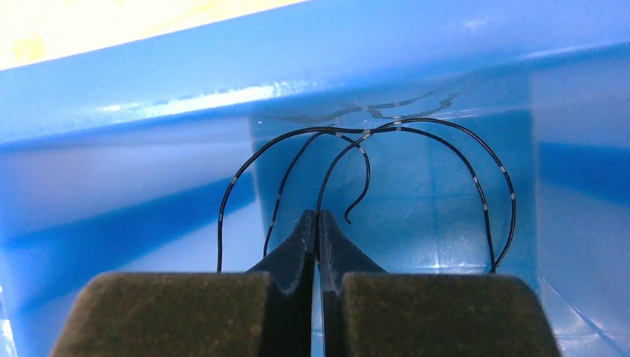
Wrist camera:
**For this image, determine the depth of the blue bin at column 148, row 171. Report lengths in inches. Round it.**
Looks like 4 inches.

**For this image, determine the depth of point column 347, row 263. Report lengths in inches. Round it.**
Looks like 3 inches.

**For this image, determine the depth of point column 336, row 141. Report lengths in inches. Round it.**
Looks like 6 inches.

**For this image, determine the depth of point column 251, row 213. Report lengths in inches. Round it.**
Looks like 6 inches.

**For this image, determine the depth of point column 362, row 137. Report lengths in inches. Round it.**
Looks like 6 inches.

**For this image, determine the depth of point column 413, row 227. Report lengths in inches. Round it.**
Looks like 6 inches.

